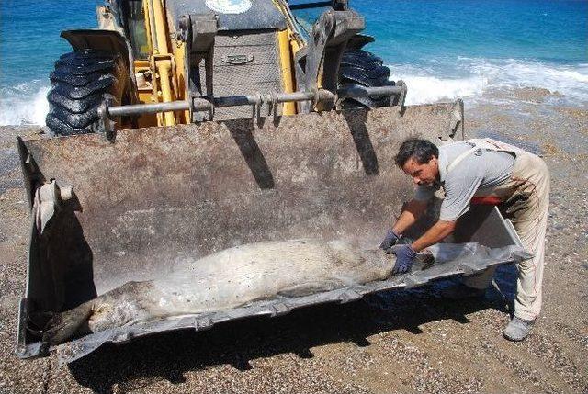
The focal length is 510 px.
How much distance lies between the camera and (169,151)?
4.09 metres

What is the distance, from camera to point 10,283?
4734mm

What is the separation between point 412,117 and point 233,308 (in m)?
2.34

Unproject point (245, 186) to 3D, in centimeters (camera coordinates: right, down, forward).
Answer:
(-41, -9, 442)

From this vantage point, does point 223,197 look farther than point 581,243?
No

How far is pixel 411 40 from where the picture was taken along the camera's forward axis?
24062 mm

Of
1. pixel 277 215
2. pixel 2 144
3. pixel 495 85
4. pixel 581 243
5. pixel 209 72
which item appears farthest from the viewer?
pixel 495 85

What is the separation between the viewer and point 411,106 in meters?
4.61

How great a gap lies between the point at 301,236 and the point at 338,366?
1.24m

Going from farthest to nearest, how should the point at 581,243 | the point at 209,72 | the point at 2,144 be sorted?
1. the point at 2,144
2. the point at 581,243
3. the point at 209,72

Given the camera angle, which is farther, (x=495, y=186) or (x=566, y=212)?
(x=566, y=212)

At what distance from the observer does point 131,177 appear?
4.06 m

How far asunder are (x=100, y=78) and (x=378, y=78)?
2.88m

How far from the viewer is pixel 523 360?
3.99 metres

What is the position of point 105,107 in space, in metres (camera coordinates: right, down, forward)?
(-1.36, -0.64, 3.71)

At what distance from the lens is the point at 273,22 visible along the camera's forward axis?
5125mm

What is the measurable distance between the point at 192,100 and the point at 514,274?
3633mm

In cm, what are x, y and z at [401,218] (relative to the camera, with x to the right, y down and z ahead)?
(95, 19, 450)

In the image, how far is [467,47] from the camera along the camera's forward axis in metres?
24.1

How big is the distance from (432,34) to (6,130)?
71.6 ft

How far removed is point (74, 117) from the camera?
4.88 meters

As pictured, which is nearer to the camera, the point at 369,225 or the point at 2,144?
the point at 369,225

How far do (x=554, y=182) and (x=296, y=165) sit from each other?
4845mm
